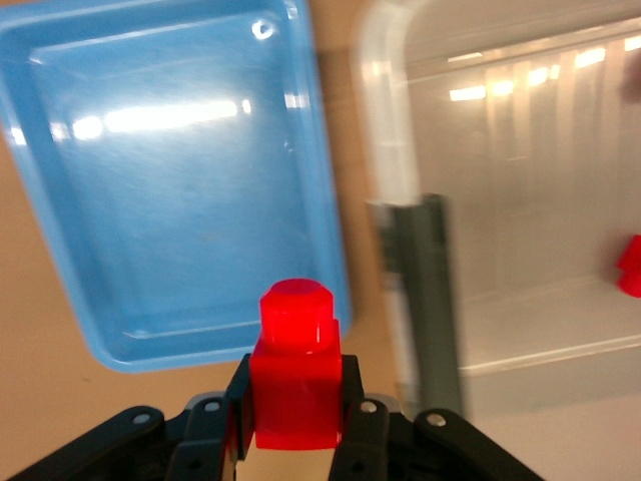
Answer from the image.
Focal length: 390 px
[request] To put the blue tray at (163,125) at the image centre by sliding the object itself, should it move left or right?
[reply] right
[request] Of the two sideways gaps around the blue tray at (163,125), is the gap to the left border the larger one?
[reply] no
